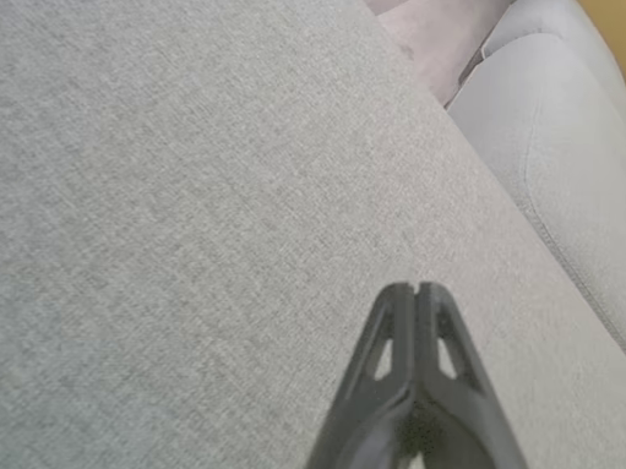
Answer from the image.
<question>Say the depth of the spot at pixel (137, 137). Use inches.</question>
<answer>7.6 inches</answer>
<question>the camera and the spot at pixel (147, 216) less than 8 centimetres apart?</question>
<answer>no</answer>
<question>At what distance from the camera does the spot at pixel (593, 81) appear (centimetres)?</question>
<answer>132.6 centimetres</answer>
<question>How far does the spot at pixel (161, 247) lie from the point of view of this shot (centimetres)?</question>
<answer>17.7 centimetres</answer>
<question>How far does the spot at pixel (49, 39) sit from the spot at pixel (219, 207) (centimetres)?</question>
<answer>6.9 centimetres</answer>
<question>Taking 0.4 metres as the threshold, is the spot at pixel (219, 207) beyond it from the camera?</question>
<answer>no</answer>
